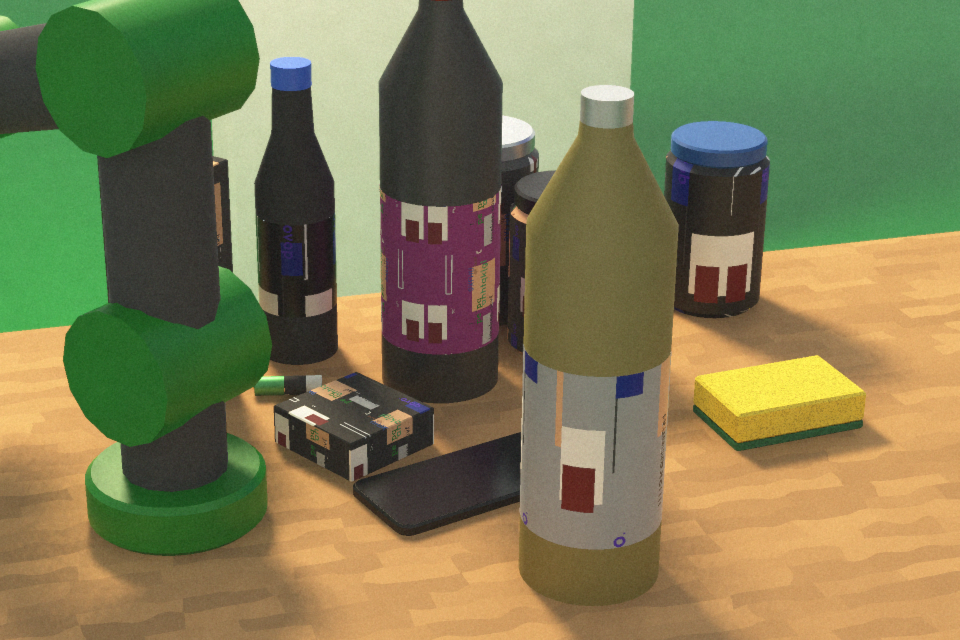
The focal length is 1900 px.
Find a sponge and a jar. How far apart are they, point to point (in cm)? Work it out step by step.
Sponge: pixel (778, 402), depth ≈ 134.4 cm
Jar: pixel (718, 216), depth ≈ 150.4 cm
Gap across the image ≈ 14.2 cm
Depth gap = 150.4 − 134.4 = 16.0 cm
Straight-line distance = √(gap across the image² + depth gap²) = √(14.2² + 16.0²) = 21.4 cm
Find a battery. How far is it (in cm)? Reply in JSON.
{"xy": [286, 385], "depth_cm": 140.3}
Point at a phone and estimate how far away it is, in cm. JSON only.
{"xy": [445, 487], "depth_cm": 127.1}
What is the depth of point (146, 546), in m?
1.198
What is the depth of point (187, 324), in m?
1.166
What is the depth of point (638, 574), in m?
1.159
